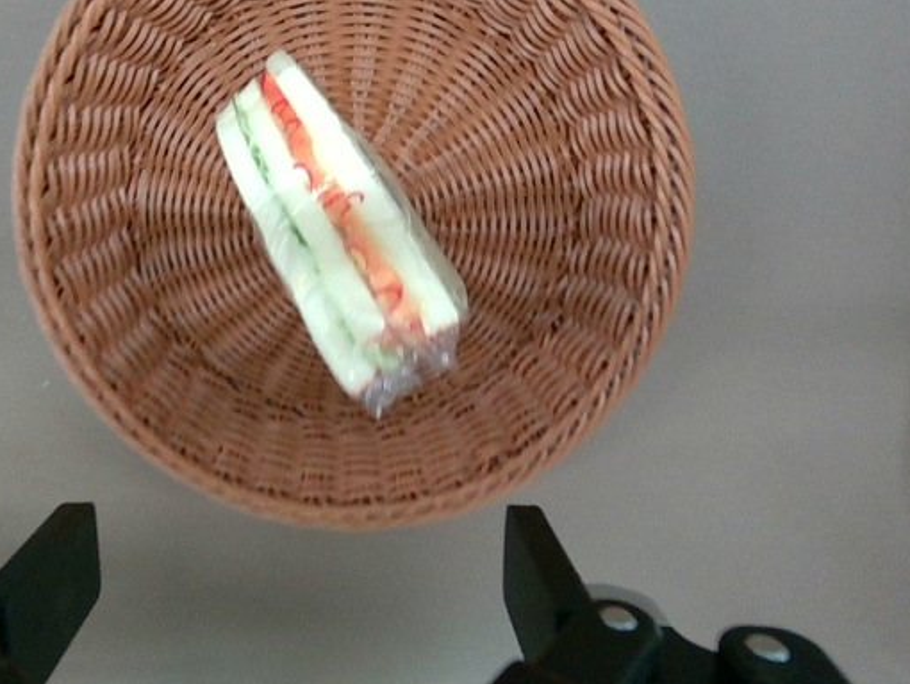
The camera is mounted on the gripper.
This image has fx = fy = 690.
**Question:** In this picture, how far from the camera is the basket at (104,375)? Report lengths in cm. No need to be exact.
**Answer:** The distance from the camera to the basket at (104,375) is 32 cm.

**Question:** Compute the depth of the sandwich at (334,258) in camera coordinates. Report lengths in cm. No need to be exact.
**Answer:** Seen from the camera, the sandwich at (334,258) lies at a depth of 25 cm.

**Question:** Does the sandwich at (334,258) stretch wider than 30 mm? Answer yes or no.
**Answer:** yes

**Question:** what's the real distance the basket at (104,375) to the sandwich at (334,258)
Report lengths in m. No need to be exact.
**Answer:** Between the basket at (104,375) and the sandwich at (334,258), the distance is 0.14 m.

